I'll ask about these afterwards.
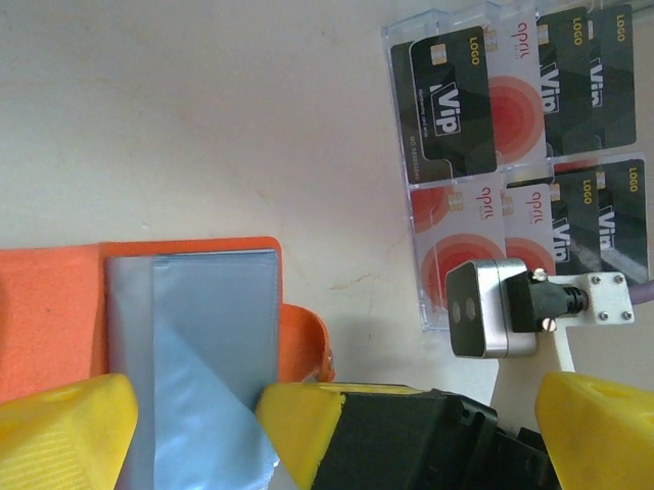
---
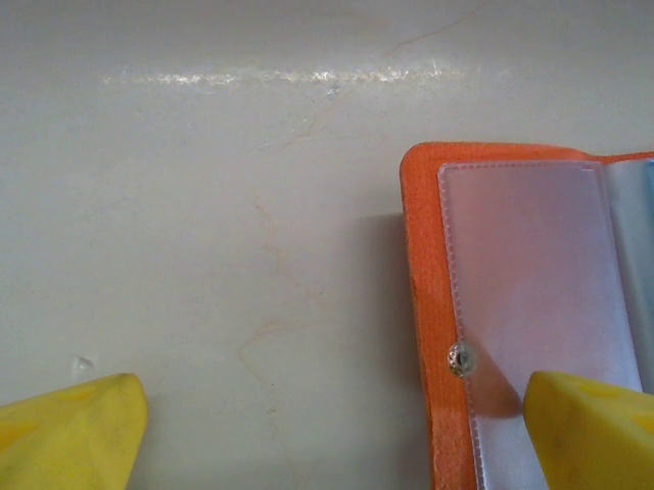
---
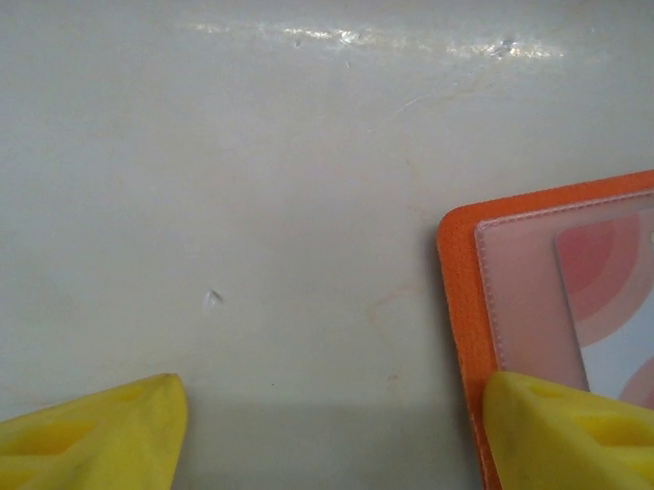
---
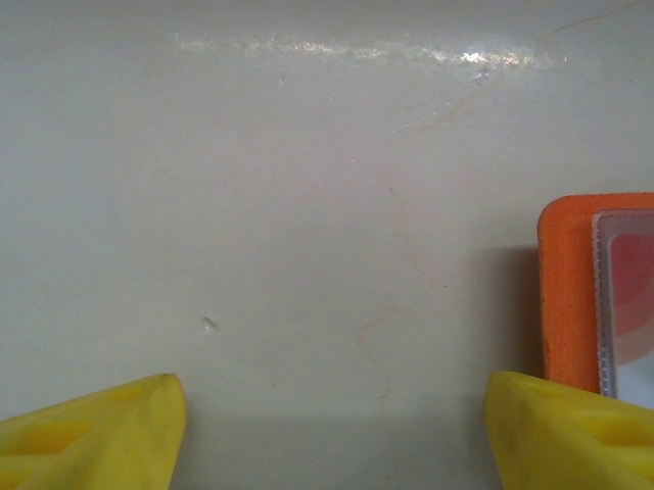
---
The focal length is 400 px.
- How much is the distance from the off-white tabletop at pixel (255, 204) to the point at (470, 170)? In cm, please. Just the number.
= 5.9
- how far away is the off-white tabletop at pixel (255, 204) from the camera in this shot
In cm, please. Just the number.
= 10.6
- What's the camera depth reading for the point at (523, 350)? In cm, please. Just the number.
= 10.7
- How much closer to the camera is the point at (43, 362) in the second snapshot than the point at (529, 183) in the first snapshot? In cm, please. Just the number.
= 15.2
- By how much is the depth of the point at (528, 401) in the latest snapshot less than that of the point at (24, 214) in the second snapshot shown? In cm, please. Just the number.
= 2.8
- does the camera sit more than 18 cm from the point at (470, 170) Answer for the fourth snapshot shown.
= No.
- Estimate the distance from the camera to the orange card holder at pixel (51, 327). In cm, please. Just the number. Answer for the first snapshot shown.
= 11.5
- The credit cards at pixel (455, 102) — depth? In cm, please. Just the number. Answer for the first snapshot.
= 24.2
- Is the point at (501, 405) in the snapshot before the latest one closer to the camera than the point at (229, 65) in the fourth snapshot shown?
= Yes.
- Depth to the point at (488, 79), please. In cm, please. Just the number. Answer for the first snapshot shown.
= 23.9
